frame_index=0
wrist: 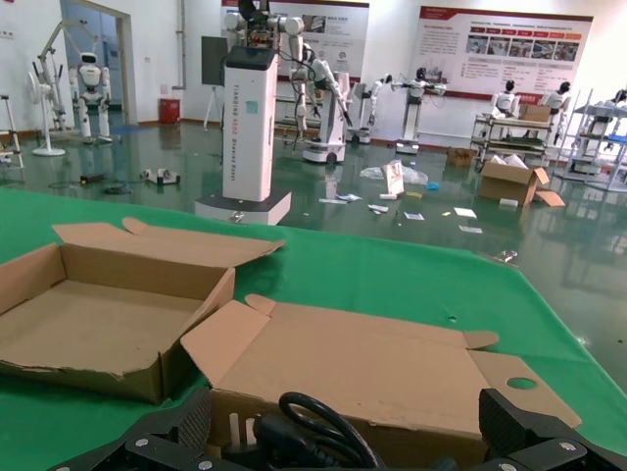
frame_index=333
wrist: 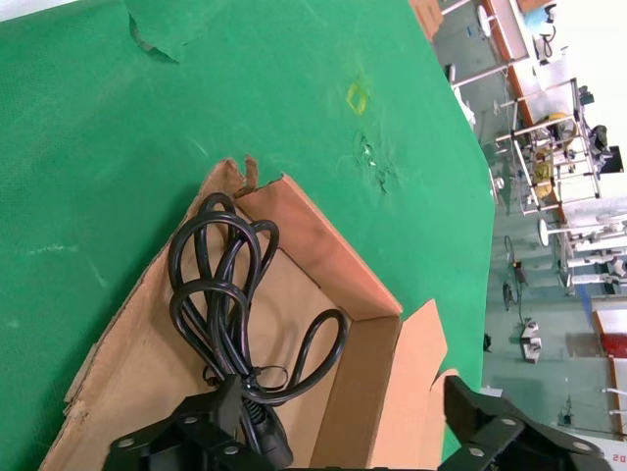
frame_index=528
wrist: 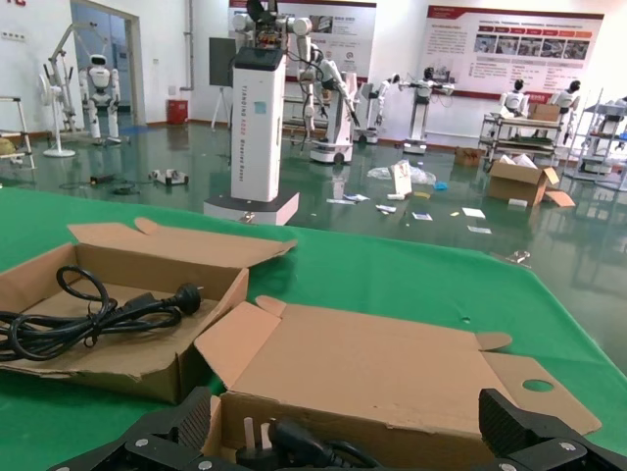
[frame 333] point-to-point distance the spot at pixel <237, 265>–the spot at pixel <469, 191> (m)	0.53
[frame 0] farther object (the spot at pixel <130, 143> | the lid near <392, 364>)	spot at pixel <130, 143>
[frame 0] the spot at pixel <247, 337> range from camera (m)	0.39
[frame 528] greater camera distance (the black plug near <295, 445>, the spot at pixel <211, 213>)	spot at pixel <211, 213>
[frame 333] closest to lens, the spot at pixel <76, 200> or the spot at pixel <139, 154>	spot at pixel <76, 200>
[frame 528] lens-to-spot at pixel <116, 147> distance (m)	5.13
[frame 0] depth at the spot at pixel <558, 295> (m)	2.35
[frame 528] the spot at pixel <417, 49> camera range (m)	6.27
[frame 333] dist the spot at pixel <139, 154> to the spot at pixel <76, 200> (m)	0.05
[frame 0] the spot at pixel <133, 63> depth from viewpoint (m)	6.01
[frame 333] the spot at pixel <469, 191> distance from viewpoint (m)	0.68
